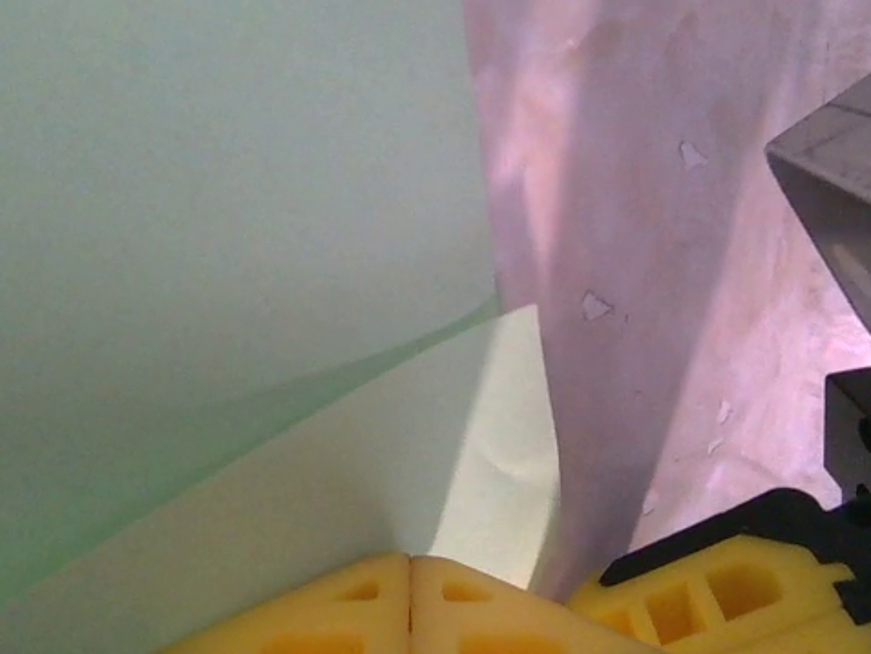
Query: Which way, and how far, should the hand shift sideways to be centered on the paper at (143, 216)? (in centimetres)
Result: left 2.6
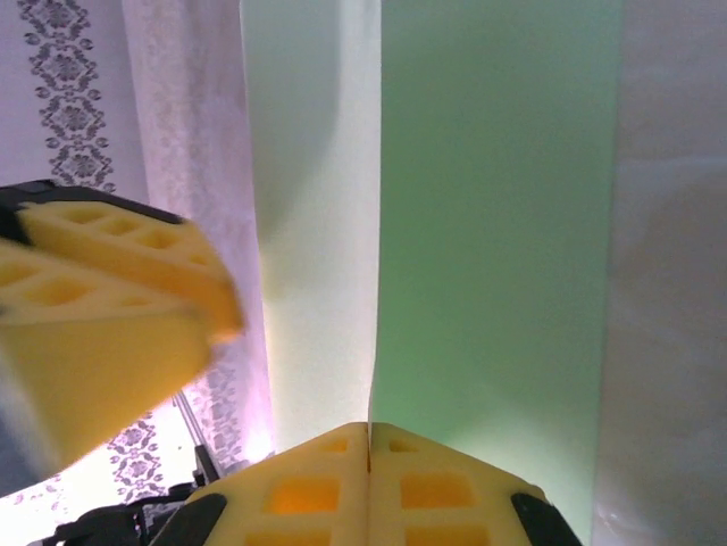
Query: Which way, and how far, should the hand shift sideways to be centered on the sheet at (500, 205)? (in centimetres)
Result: right 2.8
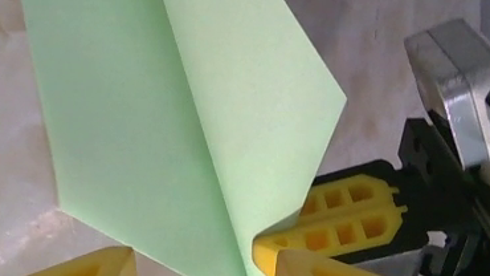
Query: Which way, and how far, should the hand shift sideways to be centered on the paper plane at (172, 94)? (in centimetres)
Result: left 1.3
